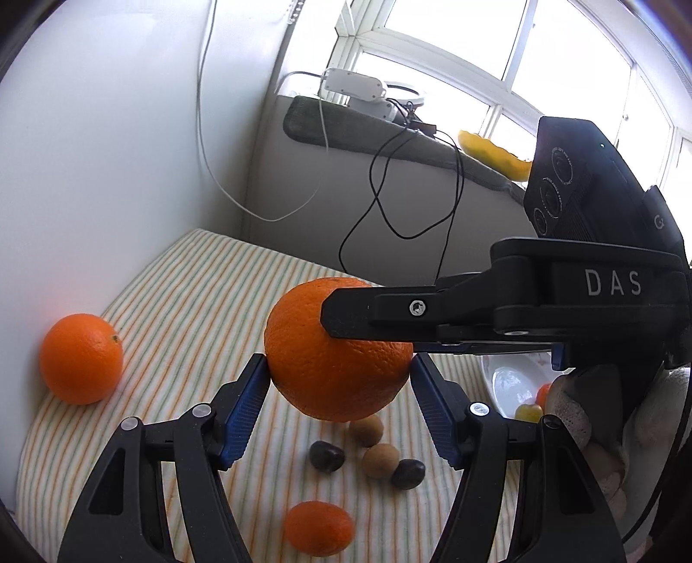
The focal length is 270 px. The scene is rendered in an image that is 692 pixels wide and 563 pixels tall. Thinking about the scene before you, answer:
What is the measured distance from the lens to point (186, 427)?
0.063 meters

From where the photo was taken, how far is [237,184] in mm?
423

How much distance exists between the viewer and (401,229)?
1.612 feet

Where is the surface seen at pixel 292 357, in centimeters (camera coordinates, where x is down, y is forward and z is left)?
(2.8, 9.9, 1.9)

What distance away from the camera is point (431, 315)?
67 millimetres

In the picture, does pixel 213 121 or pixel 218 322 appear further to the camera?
pixel 213 121

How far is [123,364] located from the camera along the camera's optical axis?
152 mm

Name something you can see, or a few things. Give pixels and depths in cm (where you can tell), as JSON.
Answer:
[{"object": "large orange", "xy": [333, 373], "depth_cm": 9.5}, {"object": "white bowl", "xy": [506, 383], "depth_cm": 25.7}, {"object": "striped cloth", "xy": [190, 295], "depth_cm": 23.1}, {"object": "small mandarin", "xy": [319, 527]}]

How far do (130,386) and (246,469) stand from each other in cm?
10.5

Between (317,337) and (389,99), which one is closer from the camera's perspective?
(317,337)

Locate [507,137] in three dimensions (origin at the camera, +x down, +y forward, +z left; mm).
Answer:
(-729, 959, -823)

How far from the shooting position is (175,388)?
0.159 meters

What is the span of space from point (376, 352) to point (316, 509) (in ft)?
0.350

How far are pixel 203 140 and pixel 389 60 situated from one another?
1061 millimetres

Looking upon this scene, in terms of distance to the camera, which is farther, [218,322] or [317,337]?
[218,322]

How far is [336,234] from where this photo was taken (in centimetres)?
51.0

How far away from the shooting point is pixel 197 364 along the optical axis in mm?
182

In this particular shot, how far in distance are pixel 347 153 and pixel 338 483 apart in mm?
456
